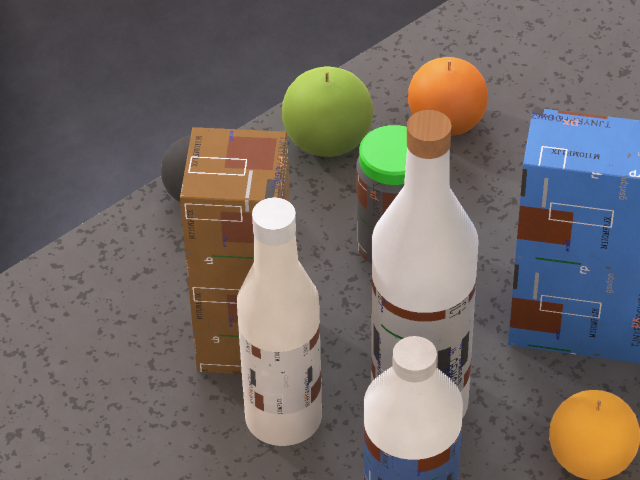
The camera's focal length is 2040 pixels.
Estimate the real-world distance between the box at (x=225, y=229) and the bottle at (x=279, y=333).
around 0.09 metres
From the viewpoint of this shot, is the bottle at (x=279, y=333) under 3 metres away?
yes
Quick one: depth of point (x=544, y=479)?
around 1.54 metres
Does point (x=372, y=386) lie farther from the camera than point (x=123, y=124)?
no
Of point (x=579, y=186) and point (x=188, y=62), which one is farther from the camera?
point (x=188, y=62)
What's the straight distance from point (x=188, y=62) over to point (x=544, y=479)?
around 1.69 metres
